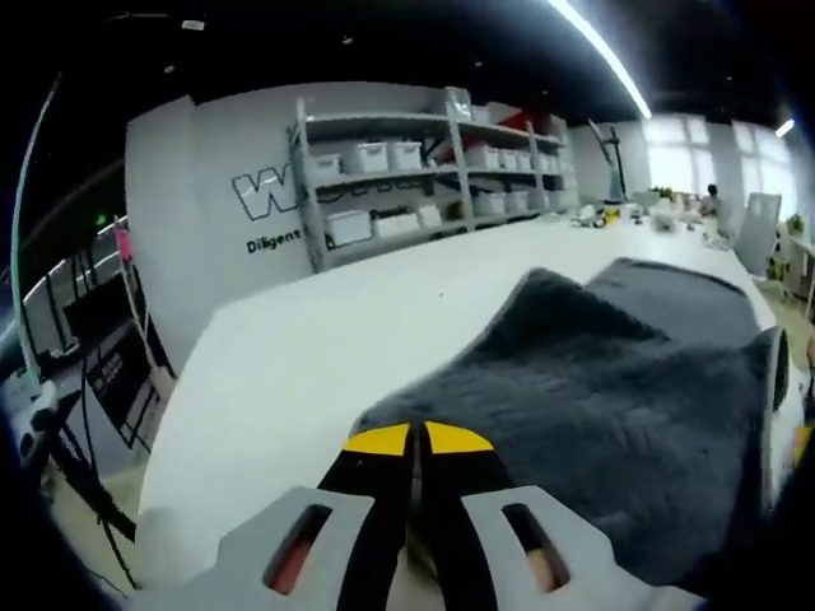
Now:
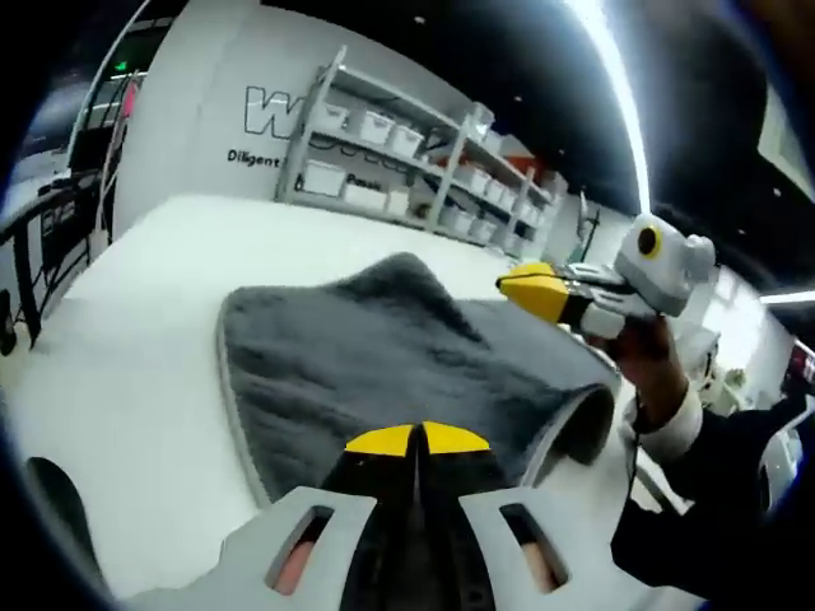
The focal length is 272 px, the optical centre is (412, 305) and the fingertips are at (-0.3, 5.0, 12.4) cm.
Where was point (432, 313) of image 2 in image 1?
[599, 330]
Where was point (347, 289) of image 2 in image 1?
[487, 349]
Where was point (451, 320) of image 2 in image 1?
[623, 326]
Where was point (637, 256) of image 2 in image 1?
out of view
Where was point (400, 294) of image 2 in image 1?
[556, 325]
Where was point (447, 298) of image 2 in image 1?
[604, 301]
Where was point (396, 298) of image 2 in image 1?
[554, 332]
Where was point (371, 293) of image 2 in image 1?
[521, 341]
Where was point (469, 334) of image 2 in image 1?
[643, 333]
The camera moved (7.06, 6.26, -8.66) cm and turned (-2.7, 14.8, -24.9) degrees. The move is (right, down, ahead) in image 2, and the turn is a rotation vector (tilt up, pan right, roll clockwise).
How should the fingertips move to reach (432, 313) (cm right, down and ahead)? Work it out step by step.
In image 1: (599, 330)
Lens distortion: too large to triangulate
Estimated depth ≈ 33.5 cm
Right of the camera = (x − centre x) × depth / focal length = (432 − 412) × 33.5 / 272 = 2.5 cm
Down from the camera = (y − centre y) × depth / focal length = (313 − 305) × 33.5 / 272 = 1.0 cm
From the fingertips = (right, down, depth) − fingertips = (2.5, 1.0, 33.5) − (-0.3, 5.0, 12.4) = (2.8, -4.0, 21.1) cm
If I closed now, would that point be between the fingertips? no
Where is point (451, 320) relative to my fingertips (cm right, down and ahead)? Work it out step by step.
In image 1: (623, 326)
Lens distortion: too large to triangulate
Estimated depth ≈ 32.8 cm
Right of the camera = (x − centre x) × depth / focal length = (451 − 412) × 32.8 / 272 = 4.7 cm
Down from the camera = (y − centre y) × depth / focal length = (320 − 305) × 32.8 / 272 = 1.8 cm
From the fingertips = (right, down, depth) − fingertips = (4.7, 1.8, 32.8) − (-0.3, 5.0, 12.4) = (5.0, -3.2, 20.4) cm
If I closed now, would that point be between the fingertips? no
